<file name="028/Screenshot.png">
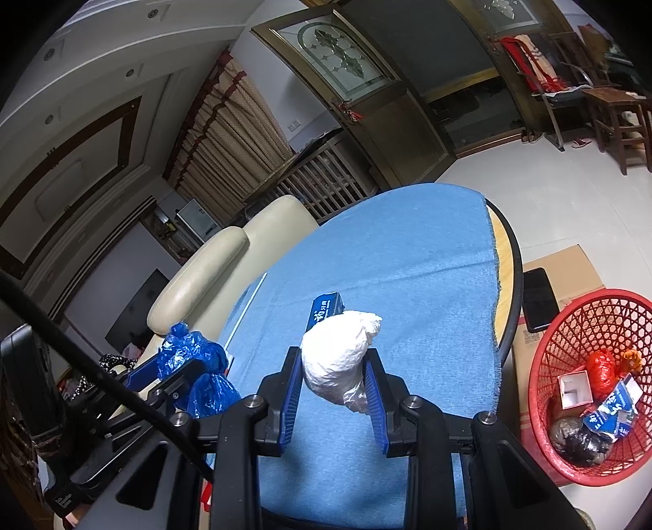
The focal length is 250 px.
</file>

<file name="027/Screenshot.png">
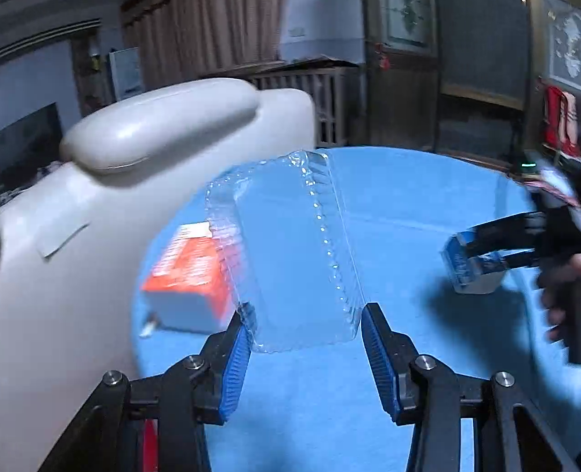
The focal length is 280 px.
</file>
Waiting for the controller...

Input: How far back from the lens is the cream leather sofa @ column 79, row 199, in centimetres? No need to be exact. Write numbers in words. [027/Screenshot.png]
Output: thirty-seven centimetres
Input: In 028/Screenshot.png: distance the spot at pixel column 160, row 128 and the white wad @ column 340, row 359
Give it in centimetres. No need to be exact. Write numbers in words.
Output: four hundred twenty-four centimetres
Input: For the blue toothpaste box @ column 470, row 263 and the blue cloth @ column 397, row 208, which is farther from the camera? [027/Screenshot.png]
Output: the blue cloth
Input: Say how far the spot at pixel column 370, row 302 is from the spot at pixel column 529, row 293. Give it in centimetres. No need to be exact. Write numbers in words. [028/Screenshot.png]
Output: thirty-one centimetres
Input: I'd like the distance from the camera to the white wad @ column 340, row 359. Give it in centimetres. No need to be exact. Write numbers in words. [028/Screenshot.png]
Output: ten centimetres
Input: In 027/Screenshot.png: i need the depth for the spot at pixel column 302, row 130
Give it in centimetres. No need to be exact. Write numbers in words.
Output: ninety centimetres
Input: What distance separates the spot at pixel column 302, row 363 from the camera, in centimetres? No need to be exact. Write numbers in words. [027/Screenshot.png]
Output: twenty-six centimetres
